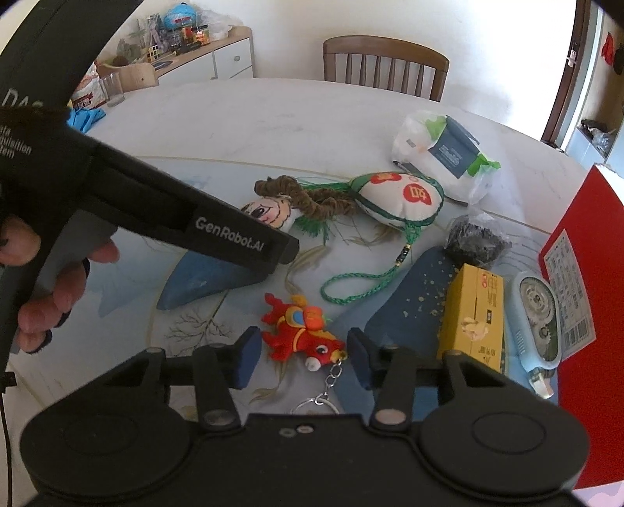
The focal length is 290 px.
Query: Could you tell me how far apart the point at <328, 137> and the red dragon keychain at <302, 337> really are? (in cm)
Result: About 25.1 centimeters.
Query: need distance the point at <196, 150> to the point at <199, 201>
(in cm)
Result: About 27.2 centimeters.
Query: What distance separates the point at <500, 228> from the camera? (in cm)
Result: About 22.7 centimeters.
